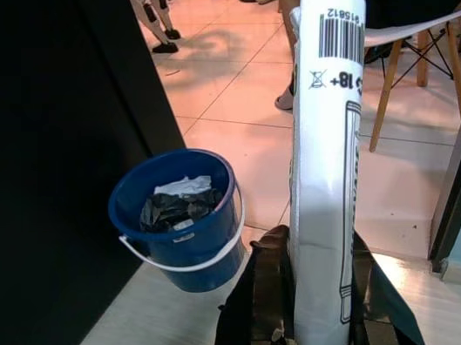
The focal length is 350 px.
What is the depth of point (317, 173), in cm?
6.7
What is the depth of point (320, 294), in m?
0.07
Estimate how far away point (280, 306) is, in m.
0.06
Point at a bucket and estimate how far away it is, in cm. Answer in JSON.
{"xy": [199, 257], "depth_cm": 79.1}
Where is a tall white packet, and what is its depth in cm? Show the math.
Location: (328, 17)
Endpoints: (292, 200), (354, 201)
Size in pixels = sqrt((354 - 292)^2 + (201 - 200)^2) = 62 px
Real size: about 1.2 cm
Distance from the camera = focal length * real size / size in pixels = 350 * 1.2 / 62 = 6.8 cm
